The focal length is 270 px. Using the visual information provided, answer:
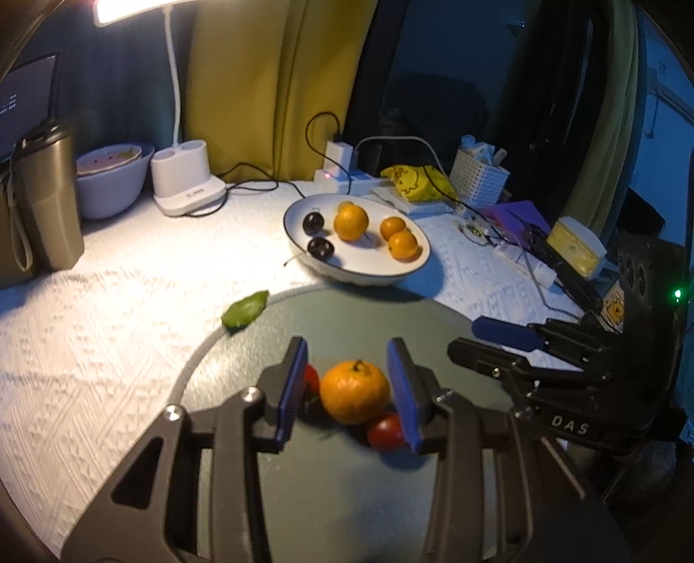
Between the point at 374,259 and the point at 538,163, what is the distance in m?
0.979

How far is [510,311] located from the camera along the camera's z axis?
29.5cm

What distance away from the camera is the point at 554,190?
74.2 centimetres

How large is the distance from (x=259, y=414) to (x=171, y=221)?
316mm

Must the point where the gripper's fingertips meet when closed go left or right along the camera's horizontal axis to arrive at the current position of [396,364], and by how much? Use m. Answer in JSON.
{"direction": "right", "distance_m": 0.020}

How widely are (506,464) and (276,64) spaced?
1.440ft

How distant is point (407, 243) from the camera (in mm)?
303

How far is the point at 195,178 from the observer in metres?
0.326

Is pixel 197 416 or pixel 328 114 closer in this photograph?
pixel 197 416

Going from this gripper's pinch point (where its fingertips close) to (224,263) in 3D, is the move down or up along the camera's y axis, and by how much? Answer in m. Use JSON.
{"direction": "up", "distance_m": 0.052}

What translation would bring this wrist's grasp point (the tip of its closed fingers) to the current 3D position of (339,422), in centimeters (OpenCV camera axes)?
(-0.4, 6.2, 3.1)

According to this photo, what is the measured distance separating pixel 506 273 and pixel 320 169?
36.4 cm

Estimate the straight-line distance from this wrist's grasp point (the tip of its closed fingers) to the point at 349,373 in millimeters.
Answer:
30

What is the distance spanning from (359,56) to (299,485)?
495 mm

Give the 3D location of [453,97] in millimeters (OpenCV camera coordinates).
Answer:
(282, -479, 533)

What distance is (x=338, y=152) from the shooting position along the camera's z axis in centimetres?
40.4

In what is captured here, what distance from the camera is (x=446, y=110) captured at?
557 mm

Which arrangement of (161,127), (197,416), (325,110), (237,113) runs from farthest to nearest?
(325,110) → (237,113) → (161,127) → (197,416)

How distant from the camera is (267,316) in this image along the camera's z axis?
0.710ft

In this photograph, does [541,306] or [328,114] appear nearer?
[541,306]

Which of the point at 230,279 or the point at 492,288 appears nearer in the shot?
the point at 230,279

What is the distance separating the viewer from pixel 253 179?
16.71 inches

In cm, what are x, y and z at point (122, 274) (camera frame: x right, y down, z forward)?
(-22.9, -0.6, 20.3)

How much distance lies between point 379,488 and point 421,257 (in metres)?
0.246

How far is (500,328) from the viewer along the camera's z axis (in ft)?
0.572

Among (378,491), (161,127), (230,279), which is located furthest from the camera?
(161,127)

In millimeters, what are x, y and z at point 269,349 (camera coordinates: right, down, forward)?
(-58, 53, 194)
